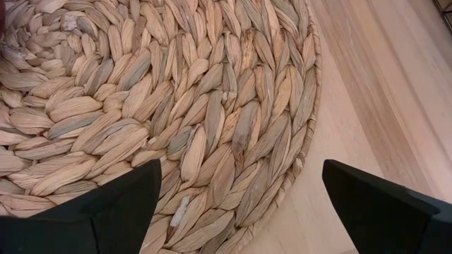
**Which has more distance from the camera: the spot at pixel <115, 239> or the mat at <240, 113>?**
The mat at <240, 113>.

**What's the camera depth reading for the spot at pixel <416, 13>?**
7.6 in.

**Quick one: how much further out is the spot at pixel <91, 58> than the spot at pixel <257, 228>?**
0.9 in.

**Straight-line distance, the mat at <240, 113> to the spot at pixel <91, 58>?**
4.3 in.

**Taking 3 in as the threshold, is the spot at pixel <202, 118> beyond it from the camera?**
Yep.

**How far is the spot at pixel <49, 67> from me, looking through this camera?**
6.0 in.

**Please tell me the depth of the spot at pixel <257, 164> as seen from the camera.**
5.5 in.

